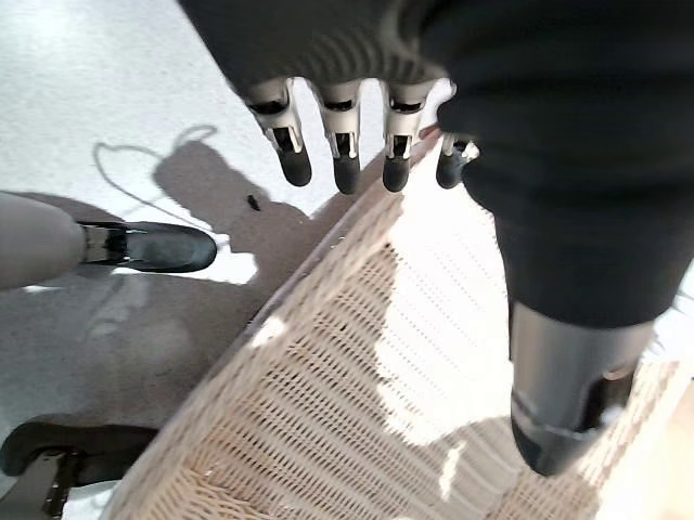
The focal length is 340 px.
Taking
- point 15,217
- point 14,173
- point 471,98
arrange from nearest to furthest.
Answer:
point 471,98 < point 15,217 < point 14,173

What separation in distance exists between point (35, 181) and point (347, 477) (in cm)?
50.3

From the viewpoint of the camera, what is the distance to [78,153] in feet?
1.43

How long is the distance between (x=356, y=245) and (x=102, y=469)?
463mm

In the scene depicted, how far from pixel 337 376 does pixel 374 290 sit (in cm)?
7.0

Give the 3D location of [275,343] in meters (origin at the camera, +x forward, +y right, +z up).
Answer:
(0.188, -0.044, -0.037)

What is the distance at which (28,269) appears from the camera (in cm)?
28.0

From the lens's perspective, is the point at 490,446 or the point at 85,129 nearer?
the point at 490,446

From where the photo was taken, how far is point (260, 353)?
0.18 metres

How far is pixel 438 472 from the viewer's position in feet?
0.99

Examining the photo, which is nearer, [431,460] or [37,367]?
[431,460]

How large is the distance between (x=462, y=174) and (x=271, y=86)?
61mm

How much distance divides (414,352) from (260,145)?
1.326 feet

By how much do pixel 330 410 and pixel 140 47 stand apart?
1.718 feet

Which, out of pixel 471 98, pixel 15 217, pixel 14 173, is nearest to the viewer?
pixel 471 98

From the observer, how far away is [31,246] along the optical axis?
0.28 m

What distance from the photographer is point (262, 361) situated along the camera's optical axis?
0.19m

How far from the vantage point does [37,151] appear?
42.0 cm

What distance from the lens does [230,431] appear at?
0.24 metres

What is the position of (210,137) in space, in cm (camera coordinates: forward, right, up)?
(49.0, -20.7, 20.2)

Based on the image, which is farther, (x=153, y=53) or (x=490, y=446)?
(x=153, y=53)

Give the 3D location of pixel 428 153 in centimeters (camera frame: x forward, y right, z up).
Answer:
(21.1, 4.5, 7.7)

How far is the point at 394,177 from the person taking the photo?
17.3 centimetres
